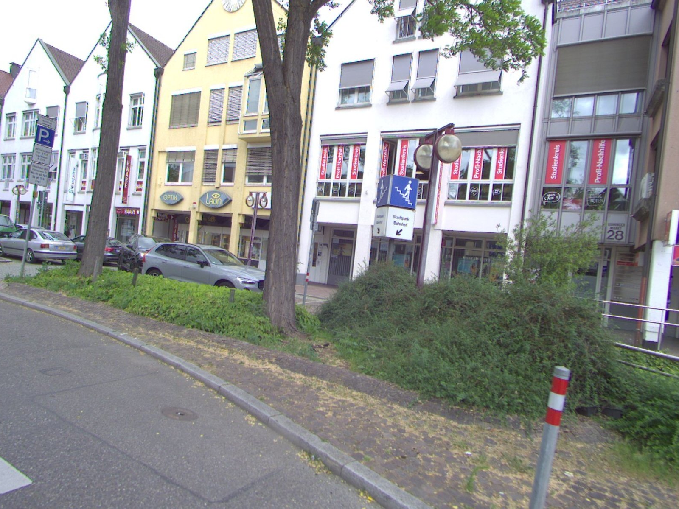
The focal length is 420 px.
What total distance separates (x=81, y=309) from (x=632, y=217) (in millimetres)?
16685

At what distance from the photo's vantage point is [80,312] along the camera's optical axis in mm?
7258

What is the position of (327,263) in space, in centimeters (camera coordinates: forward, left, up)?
(2268, 67, -48)

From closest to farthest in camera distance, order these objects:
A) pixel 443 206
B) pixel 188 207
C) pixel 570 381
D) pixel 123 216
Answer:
pixel 570 381
pixel 443 206
pixel 188 207
pixel 123 216

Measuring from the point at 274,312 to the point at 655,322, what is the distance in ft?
36.1

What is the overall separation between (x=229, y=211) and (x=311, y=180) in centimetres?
547

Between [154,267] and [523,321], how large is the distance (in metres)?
11.2

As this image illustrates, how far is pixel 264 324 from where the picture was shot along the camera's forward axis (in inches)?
270

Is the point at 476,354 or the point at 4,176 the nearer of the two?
the point at 476,354

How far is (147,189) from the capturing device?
25828 millimetres

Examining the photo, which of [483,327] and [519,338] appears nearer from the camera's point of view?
[519,338]

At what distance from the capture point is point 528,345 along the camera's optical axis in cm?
482

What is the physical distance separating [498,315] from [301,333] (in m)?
3.40

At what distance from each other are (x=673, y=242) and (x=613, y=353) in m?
8.95

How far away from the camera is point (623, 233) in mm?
15689

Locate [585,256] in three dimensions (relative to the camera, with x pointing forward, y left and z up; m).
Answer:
(11.11, -6.29, -0.07)

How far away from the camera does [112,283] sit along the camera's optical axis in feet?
29.2

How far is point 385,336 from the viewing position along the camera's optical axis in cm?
679

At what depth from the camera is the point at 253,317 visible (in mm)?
6883

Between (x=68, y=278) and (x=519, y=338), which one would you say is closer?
(x=519, y=338)

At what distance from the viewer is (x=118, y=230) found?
1233 inches

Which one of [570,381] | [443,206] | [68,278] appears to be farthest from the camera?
[443,206]

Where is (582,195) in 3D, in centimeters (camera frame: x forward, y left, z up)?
(1717, -957, 221)
